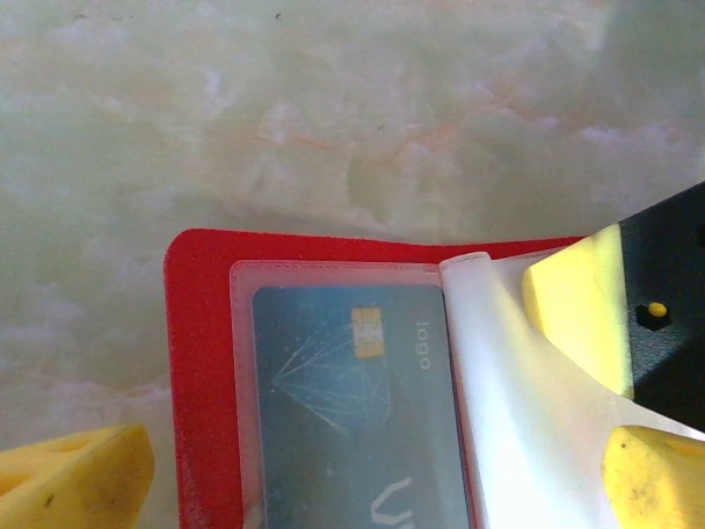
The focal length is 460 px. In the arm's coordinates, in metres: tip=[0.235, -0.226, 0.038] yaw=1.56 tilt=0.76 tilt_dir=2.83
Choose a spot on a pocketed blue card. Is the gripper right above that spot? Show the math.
Pocketed blue card: pixel (364, 466)
Going straight down, the gripper lands at: (368, 417)
Gap right in the image ≈ -0.001 m
Gap up in the image ≈ -0.011 m
Image right, in the arm's axes = (cos(yaw), sin(yaw)) = (cos(1.56), sin(1.56)) = (0.011, 1.000)
Image up, in the arm's axes = (-sin(yaw), cos(yaw)) = (-1.000, 0.011)
Move = gap right × image right + gap up × image up = -0.001 × (0.011, 1.000) + (-0.011) × (-1.000, 0.011) = (0.011, -0.001) m
Target = tip + move = (0.235, -0.226) + (0.011, -0.001) = (0.246, -0.227) m
Distance to move = √(0.011² + (-0.001)²) = 0.011 m
Lined up (within 0.02 m)? 0.011 < 0.02, so yes
